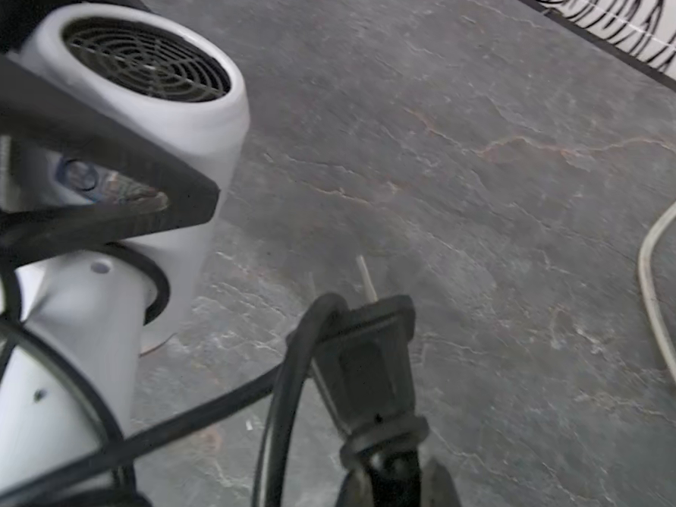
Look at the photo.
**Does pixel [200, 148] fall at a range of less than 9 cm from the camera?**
No

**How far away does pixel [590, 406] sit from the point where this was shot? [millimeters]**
303 mm or so.

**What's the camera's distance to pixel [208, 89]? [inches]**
About 7.1 in.

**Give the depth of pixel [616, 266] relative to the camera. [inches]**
The camera is 13.3 in from pixel [616, 266].

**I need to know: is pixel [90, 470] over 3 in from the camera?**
Yes

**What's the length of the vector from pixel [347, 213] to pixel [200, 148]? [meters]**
I'd say 0.225 m.

